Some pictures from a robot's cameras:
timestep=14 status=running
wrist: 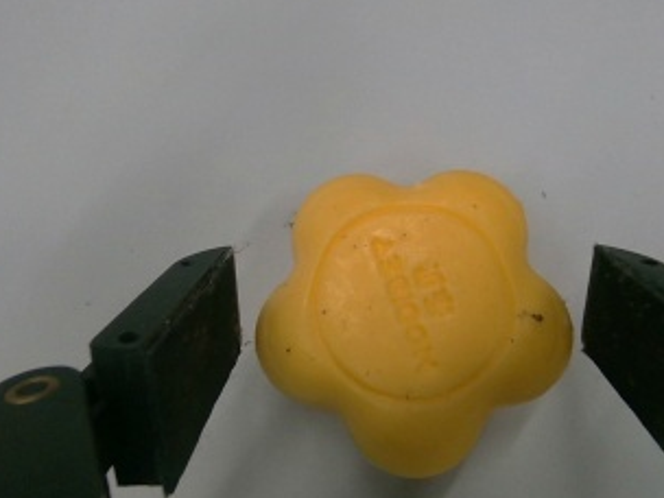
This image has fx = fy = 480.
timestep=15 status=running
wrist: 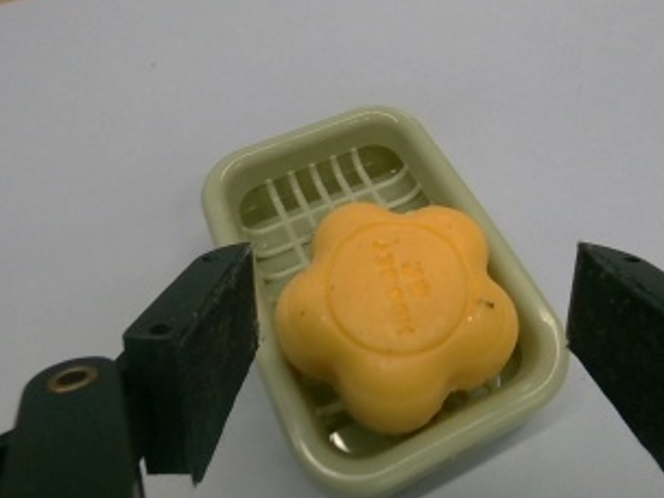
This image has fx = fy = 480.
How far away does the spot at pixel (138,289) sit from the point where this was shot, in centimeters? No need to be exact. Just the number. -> 19
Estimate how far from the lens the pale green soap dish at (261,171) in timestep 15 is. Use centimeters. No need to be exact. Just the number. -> 18
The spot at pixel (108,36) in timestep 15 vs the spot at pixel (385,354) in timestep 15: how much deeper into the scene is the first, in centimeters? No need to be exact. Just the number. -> 15
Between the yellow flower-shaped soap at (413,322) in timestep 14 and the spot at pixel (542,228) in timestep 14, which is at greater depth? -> spot at pixel (542,228) in timestep 14
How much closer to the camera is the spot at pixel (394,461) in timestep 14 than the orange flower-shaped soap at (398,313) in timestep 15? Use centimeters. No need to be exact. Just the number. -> 3
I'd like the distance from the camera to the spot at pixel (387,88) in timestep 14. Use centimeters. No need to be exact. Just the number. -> 14
